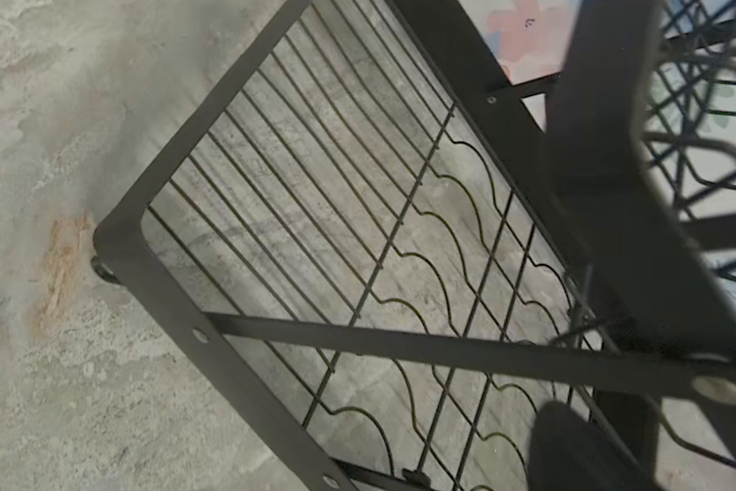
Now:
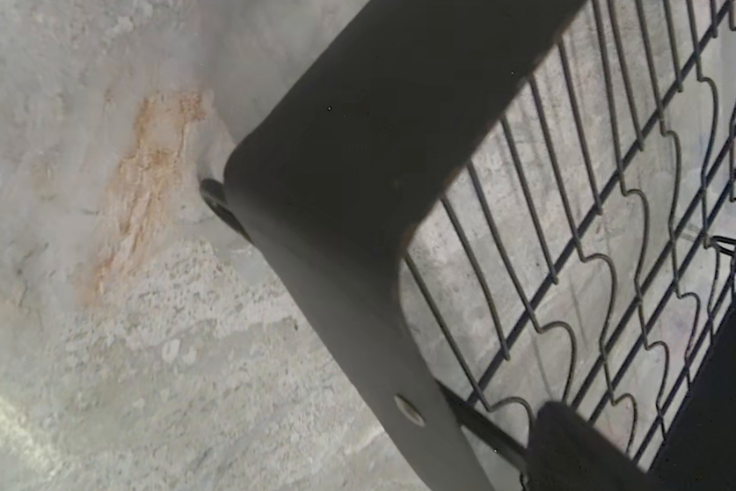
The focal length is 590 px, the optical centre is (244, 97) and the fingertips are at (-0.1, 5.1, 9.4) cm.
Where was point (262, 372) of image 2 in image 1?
[156, 393]
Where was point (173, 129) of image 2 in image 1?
[73, 234]
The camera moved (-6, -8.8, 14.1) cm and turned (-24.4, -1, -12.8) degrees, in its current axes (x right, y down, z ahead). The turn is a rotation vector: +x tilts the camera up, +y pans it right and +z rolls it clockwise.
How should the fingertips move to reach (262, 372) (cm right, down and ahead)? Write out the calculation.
Same point in image 1: (156, 393)
Lens distortion: small
Corrected for the turn = (156, 393) rotated by (24.4, 1, 12.8) degrees = (144, 99)
Shift in y = 99 - 372 = -273 px
Pixels from centre = 99 - 97 = 2 px
Depth = (focal length × move down - pixels from centre × move ahead) / shift = (590 × (-8.8) - 2 × 14.1) / (-273) = (-5192 - 28.2) / (-273) = -5220.2 / (-273) = 19.1 cm
Right of the camera ≈ 0.6 cm
Down from the camera ≈ 8.3 cm
Offset = (right, down, depth) - fingertips = (0.6, 8.3, 19.1) - (-0.1, 5.1, 9.4) = (0.7, 3.2, 9.7) cm
Would the fingertips close on that exact spot? no
